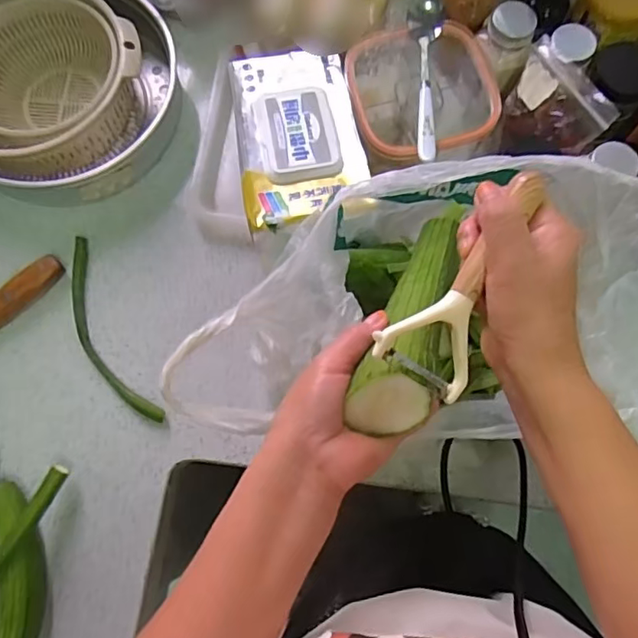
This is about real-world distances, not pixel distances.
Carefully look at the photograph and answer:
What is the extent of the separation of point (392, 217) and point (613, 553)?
0.31m

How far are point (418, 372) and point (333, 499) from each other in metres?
0.09

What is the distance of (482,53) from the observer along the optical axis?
1.826ft

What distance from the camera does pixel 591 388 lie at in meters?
0.30

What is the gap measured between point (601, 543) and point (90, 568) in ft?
1.41

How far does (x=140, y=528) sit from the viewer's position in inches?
20.59

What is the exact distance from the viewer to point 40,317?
572 mm

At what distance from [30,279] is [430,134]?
0.42m

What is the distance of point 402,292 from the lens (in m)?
0.39

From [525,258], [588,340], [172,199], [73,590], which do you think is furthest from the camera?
[172,199]

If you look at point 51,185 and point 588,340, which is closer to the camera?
point 588,340

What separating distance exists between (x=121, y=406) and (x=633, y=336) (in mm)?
451

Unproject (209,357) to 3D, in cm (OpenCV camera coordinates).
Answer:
(-10.8, 3.8, 55.4)

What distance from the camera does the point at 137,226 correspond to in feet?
2.02

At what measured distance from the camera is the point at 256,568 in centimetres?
30.2

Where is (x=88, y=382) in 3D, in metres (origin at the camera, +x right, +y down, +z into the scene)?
(-0.229, 0.063, 0.561)

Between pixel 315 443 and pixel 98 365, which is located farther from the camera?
pixel 98 365

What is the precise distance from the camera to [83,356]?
565 millimetres

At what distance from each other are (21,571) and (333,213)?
1.320ft

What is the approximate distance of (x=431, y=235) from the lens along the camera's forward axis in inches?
16.82

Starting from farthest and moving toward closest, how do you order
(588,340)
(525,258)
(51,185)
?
(51,185)
(588,340)
(525,258)

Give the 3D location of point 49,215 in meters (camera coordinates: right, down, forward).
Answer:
(-0.291, -0.112, 0.610)

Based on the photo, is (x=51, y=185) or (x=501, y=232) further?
(x=51, y=185)
